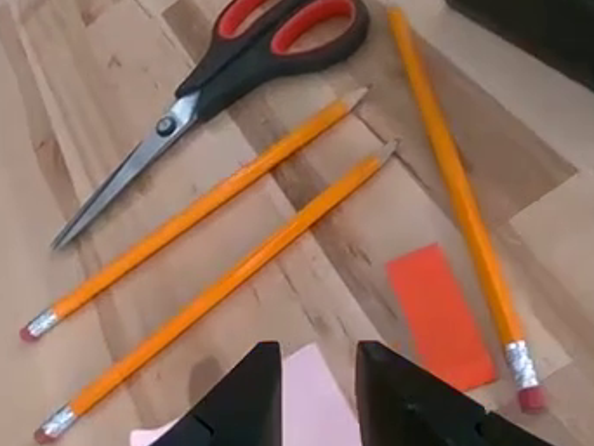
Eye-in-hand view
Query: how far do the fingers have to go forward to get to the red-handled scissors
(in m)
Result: ~0.189 meters
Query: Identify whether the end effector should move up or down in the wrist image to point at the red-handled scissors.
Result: up
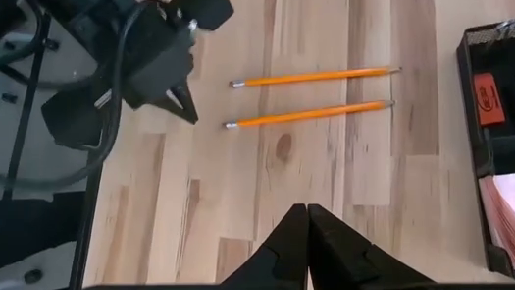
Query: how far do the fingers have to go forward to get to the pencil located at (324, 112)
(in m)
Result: ~0.233 meters
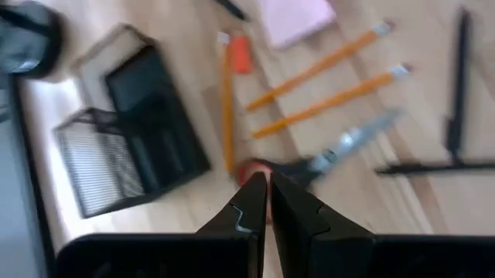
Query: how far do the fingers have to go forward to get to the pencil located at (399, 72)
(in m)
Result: ~0.159 meters
